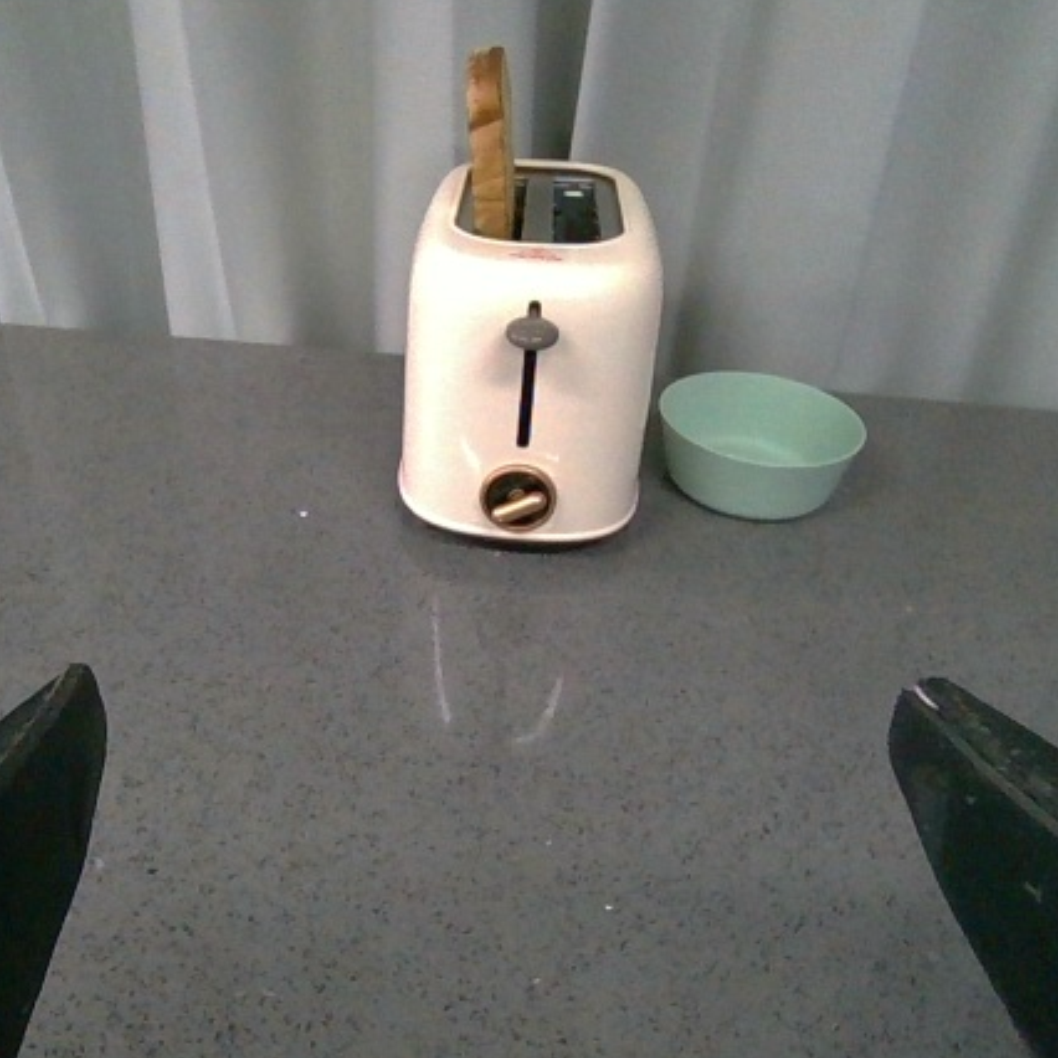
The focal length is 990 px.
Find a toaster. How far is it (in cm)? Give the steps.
Position in the image: (532, 329)
Endpoints: (408, 342), (653, 360)
Apparent span = sqrt((653 - 408)^2 + (360 - 342)^2) = 246 px
Physical span: about 12.2 cm
Distance = focal length * physical span / apparent span = 990 * 12.2 / 246 = 49.1 cm
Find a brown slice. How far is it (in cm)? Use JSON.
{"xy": [488, 63], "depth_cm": 50.6}
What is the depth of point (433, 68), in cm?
63.6
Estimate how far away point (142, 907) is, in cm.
35.5
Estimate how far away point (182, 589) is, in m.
0.52
